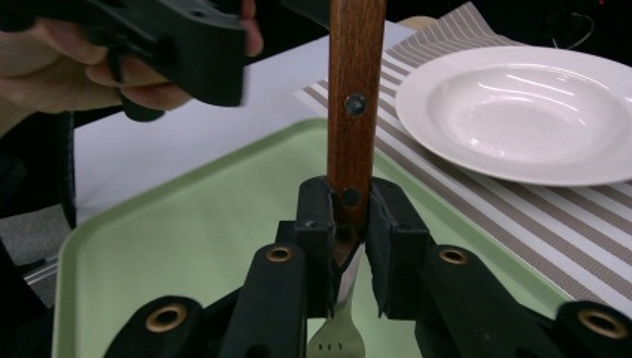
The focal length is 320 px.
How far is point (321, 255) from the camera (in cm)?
7.3
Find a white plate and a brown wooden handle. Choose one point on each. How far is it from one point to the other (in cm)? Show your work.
White plate: at (519, 111), depth: about 30.6 cm
Brown wooden handle: at (356, 17), depth: about 7.7 cm
Difference in the image plane: about 18.7 cm
Depth difference = 30.6 - 7.7 = 22.9 cm
Distance = sqrt(difference in the image plane^2 + depth difference^2) = sqrt(18.7^2 + 22.9^2) = 29.6 cm
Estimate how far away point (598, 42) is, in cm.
112.2
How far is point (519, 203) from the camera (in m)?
0.24
